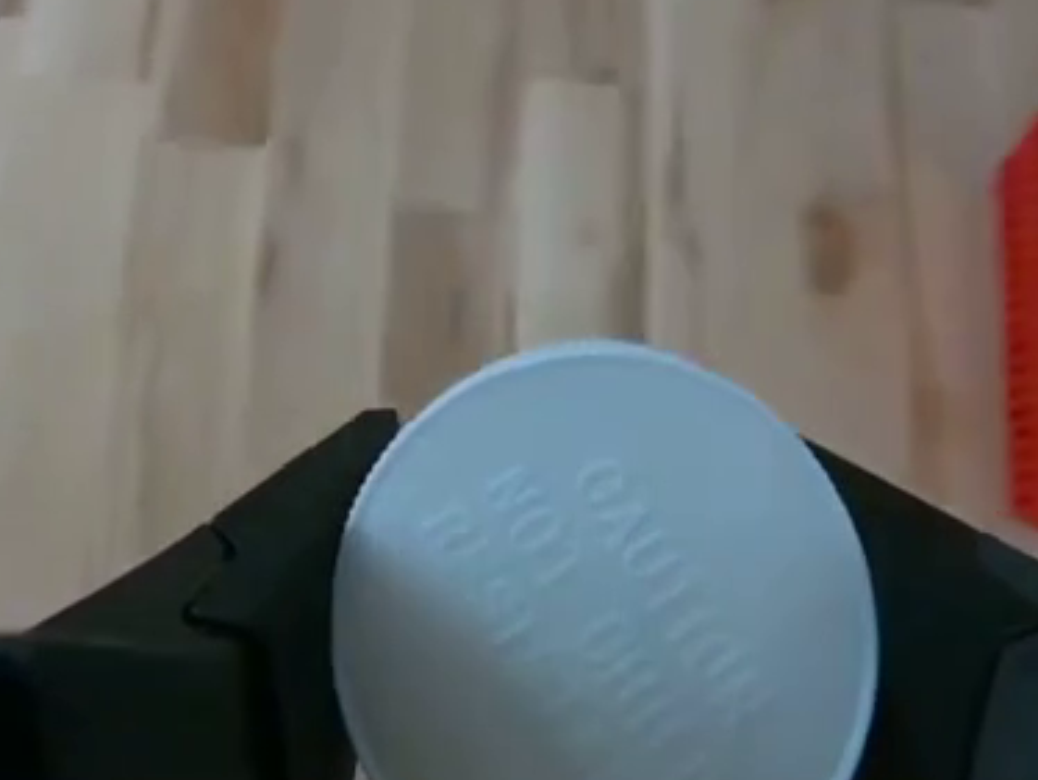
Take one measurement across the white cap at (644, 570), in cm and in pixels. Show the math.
Physical size ≈ 4.5 cm
Edges: (337, 570), (867, 570)
Size in pixels = 867 - 337 = 530 px
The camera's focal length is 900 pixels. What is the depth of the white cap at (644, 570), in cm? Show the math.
Distance = focal length · physical size / size in pixels = 900 · 4.5 / 530 = 7.6 cm
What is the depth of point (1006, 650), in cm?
6.0
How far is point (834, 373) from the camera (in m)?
0.30
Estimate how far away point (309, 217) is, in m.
0.31
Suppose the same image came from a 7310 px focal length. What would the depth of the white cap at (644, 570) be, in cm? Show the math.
Distance = focal length · physical size / size in pixels = 7310 · 4.5 / 530 = 62.1 cm
